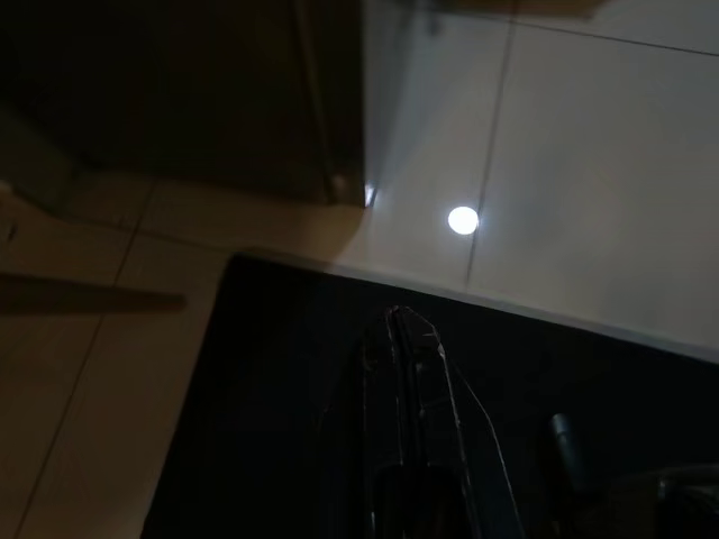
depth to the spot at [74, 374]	792 millimetres
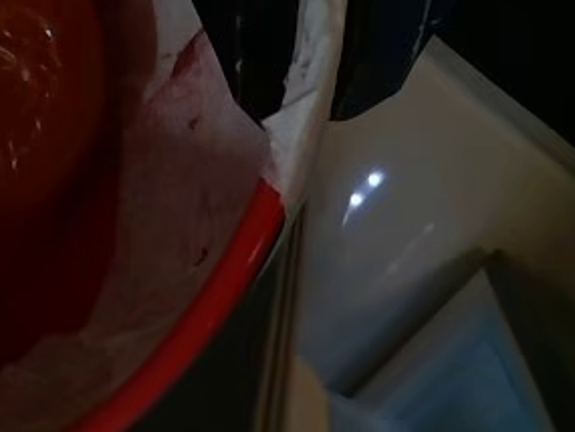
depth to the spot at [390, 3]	75 millimetres
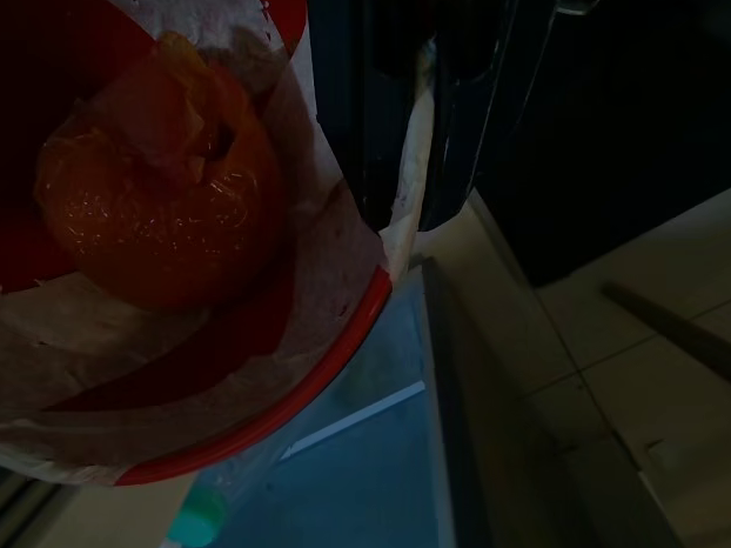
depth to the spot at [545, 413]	890 millimetres
